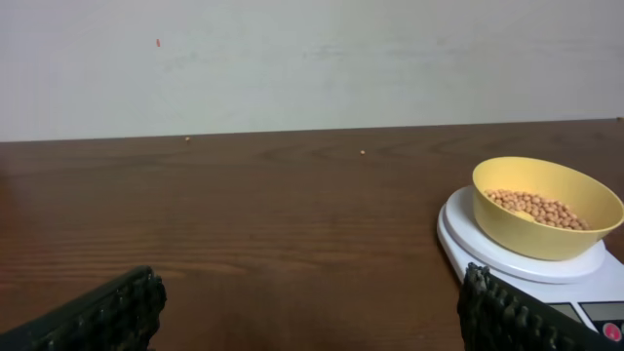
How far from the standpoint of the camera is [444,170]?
0.49 m

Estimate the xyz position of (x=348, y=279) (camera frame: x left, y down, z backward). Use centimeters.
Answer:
(-3.3, 10.0, -30.5)

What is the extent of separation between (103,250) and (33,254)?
7.2 cm

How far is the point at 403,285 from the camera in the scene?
29.9cm

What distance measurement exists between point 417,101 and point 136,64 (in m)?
0.52

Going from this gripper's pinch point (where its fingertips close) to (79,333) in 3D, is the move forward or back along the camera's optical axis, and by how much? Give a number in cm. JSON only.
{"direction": "back", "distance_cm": 3.0}

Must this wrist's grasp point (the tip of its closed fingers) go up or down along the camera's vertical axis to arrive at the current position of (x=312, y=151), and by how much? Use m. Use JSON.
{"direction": "up", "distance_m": 0.075}

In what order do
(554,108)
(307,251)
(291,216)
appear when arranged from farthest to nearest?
1. (554,108)
2. (291,216)
3. (307,251)

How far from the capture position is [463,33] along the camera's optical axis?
55.9 centimetres

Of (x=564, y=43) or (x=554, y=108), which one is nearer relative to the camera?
(x=564, y=43)

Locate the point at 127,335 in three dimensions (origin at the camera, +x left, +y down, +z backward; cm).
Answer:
(4.9, 4.2, -8.2)

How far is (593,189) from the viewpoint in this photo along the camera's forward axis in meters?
0.29

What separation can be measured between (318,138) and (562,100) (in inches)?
20.06

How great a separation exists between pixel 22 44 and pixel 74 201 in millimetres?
306

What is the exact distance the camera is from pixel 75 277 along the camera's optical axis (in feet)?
1.01

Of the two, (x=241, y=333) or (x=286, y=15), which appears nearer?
(x=241, y=333)

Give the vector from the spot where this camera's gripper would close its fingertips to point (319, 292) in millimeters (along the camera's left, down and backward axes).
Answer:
(-6, 74, -196)

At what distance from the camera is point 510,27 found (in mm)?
559

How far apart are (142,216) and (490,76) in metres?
0.64

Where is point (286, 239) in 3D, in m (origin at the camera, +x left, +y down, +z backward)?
(0.031, 0.070, -0.353)

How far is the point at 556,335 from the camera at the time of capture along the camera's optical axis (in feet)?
0.21

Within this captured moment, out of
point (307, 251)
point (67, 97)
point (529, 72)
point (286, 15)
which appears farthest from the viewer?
point (529, 72)

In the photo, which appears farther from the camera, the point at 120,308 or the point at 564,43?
the point at 564,43

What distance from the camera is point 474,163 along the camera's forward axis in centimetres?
50.5

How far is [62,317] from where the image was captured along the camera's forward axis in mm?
63

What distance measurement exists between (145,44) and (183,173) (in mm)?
236

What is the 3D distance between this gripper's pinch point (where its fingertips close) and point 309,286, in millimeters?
215
